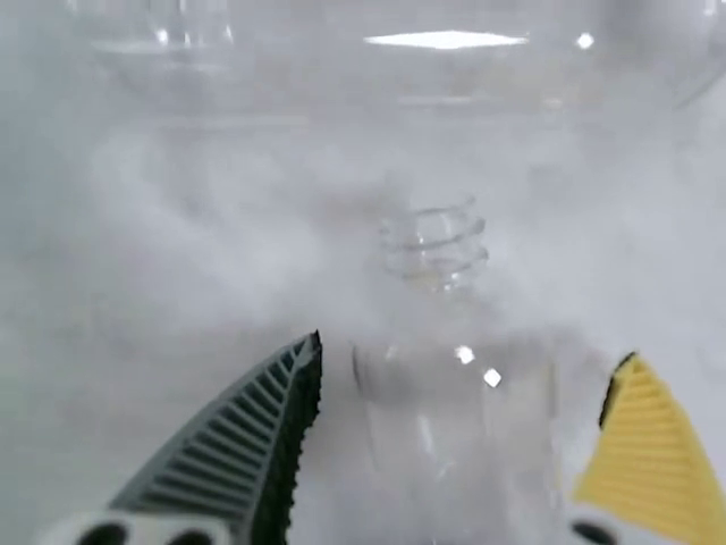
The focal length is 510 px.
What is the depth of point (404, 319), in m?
0.135
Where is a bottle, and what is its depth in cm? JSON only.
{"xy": [457, 391], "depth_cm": 14.0}
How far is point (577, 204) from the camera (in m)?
0.125
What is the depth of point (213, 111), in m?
0.121
